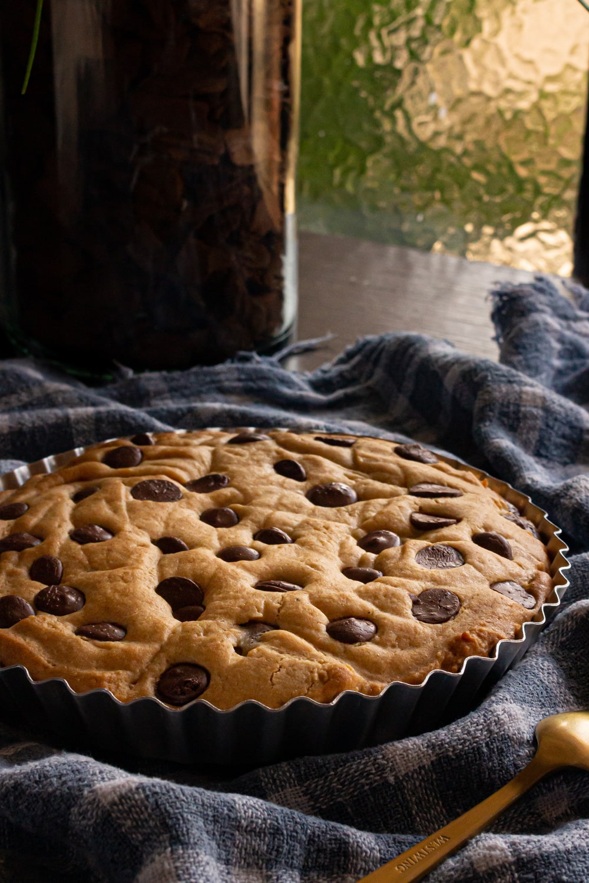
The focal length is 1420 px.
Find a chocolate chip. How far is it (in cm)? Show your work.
Pixel: (182, 683)
Edges: (155, 694), (208, 672)
Size in pixels = √((208 - 155)² + (694 - 672)²) = 57 px
Actual size ≈ 1.5 cm
Distance = focal length × actual size / size in pixels = 1420 × 1.5 / 57 = 37.4 cm
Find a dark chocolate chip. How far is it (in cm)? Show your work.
Pixel: (433, 490)
Edges: (408, 490), (461, 492)
Size in pixels = √((461 - 408)² + (492 - 490)²) = 53 px
Actual size ≈ 1.8 cm
Distance = focal length × actual size / size in pixels = 1420 × 1.8 / 53 = 48.2 cm
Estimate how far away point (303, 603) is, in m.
0.409
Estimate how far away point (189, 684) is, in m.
0.385
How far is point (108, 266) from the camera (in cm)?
54.3
